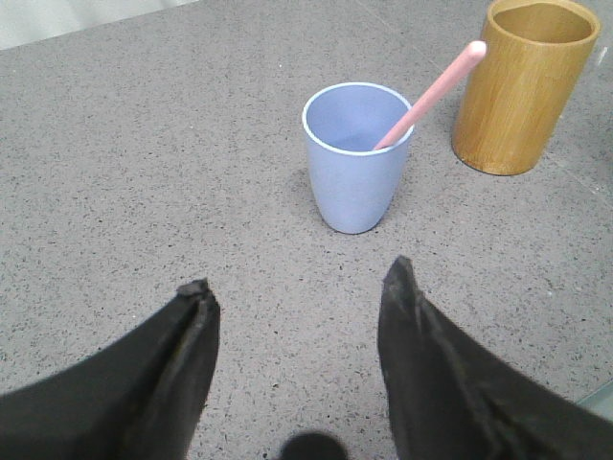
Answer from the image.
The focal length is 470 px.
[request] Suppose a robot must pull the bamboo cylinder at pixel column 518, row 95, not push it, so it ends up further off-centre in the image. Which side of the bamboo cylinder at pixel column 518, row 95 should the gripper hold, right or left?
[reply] right
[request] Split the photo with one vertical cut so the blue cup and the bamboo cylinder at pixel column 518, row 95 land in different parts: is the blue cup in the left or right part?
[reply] left
